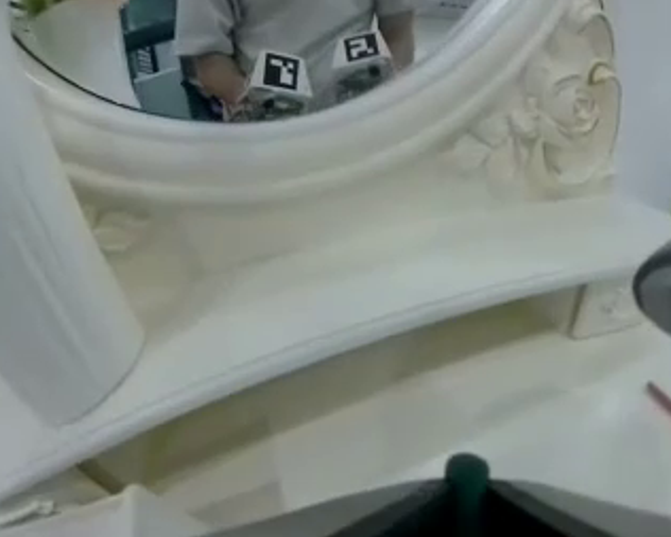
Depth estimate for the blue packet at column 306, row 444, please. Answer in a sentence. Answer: There isn't a blue packet in this view.
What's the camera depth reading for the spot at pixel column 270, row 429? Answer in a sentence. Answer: It's 236 mm away.
